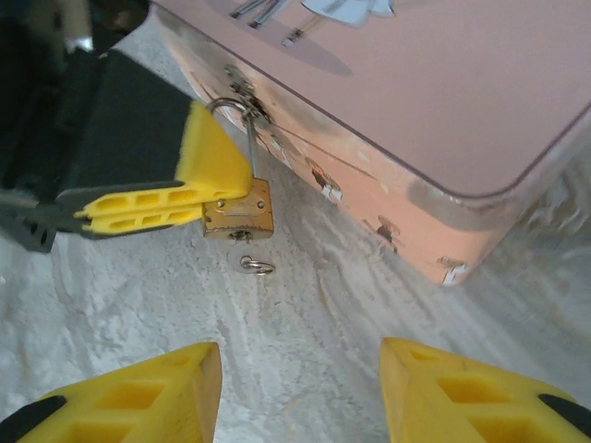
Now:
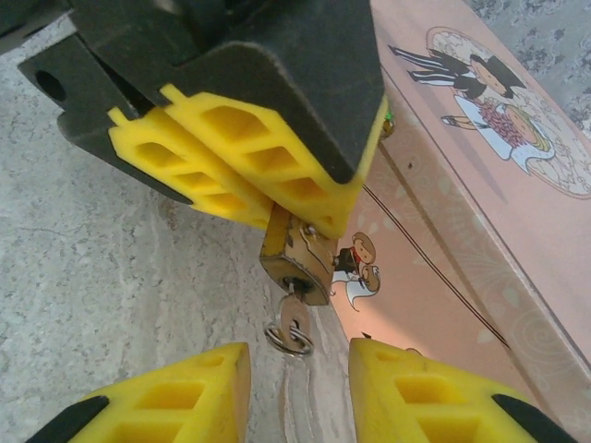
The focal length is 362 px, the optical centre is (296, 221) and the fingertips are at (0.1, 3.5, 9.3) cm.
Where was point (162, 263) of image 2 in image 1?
[214, 251]
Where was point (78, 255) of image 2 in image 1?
[171, 273]
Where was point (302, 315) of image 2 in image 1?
[251, 248]
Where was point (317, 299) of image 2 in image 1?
[261, 235]
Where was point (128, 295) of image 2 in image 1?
[204, 280]
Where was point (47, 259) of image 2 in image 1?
[159, 284]
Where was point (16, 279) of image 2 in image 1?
[151, 300]
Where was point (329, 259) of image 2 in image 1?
[253, 207]
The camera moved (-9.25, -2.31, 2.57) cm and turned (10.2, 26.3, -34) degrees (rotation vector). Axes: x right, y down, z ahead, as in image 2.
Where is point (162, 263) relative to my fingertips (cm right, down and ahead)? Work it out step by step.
Same point in image 1: (214, 251)
Lens distortion: small
With the camera's turn undone = (214, 251) rotated by (-10.2, -26.3, 34) degrees = (-17, 206)
Parallax in x = -17 - 162 = -179 px
Pixels from centre = -17 - 296 = -313 px
Depth = (focal length × move right - pixels from centre × move ahead) / parallax = (362 × (-9.25) - (-313) × 2.57) / (-179) = (-3348.5 - (-804.41)) / (-179) = -2544.09 / (-179) = 14.2 cm
Right of the camera = (x - centre x) × depth / focal length = (162 - 296) × 14.2 / 362 = -5.3 cm
Down from the camera = (y - centre y) × depth / focal length = (263 - 221) × 14.2 / 362 = 1.6 cm
From the fingertips = (right, down, depth) - fingertips = (-5.3, 1.6, 14.2) - (0.1, 3.5, 9.3) = (-5.4, -1.9, 4.9) cm
Would closing now pinch that exact spot? no
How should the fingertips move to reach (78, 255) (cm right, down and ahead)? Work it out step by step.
Same point in image 1: (171, 273)
Lens distortion: small
With the camera's turn undone = (171, 273) rotated by (-10.2, -26.3, 34) degrees = (-103, 196)
Parallax in x = -103 - 78 = -181 px
Pixels from centre = -103 - 296 = -399 px
Depth = (focal length × move right - pixels from centre × move ahead) / parallax = (362 × (-9.25) - (-399) × 2.57) / (-181) = (-3348.5 - (-1025.43)) / (-181) = -2323.07 / (-181) = 12.8 cm
Right of the camera = (x - centre x) × depth / focal length = (78 - 296) × 12.8 / 362 = -7.7 cm
Down from the camera = (y - centre y) × depth / focal length = (255 - 221) × 12.8 / 362 = 1.2 cm
From the fingertips = (right, down, depth) - fingertips = (-7.7, 1.2, 12.8) - (0.1, 3.5, 9.3) = (-7.8, -2.3, 3.5) cm
Would closing now pinch that exact spot? no
